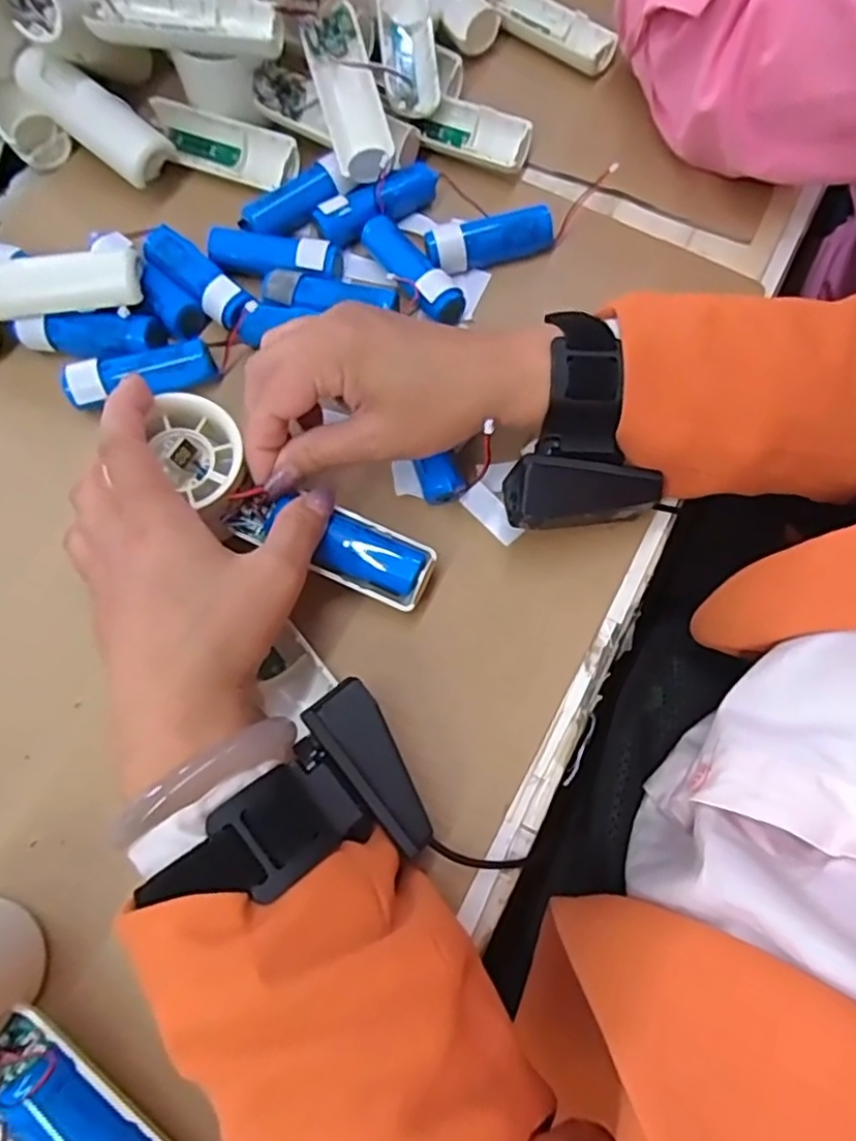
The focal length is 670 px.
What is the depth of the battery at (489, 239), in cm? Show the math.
Opposite edges: (427, 254), (554, 227)
Actual span ≈ 7.4 cm
Span in pixels = sqrt((554 - 427)^2 + (254 - 227)^2) = 130 px
Distance from the camera = focal length * actual span / span in pixels = 670 * 7.4 / 130 = 38.1 cm
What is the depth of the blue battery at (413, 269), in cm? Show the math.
Opposite edges: (364, 226), (461, 319)
Actual span ≈ 7.5 cm
Span in pixels = sqrt((461 - 364)^2 + (319 - 226)^2) = 134 px
Distance from the camera = focal length * actual span / span in pixels = 670 * 7.5 / 134 = 37.5 cm
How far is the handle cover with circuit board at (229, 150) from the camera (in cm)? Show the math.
Opposite edges: (140, 111), (300, 160)
Actual span ≈ 10.0 cm
Span in pixels = sqrt((300 - 140)^2 + (160 - 111)^2) = 167 px
Distance from the camera = focal length * actual span / span in pixels = 670 * 10.0 / 167 = 40.1 cm
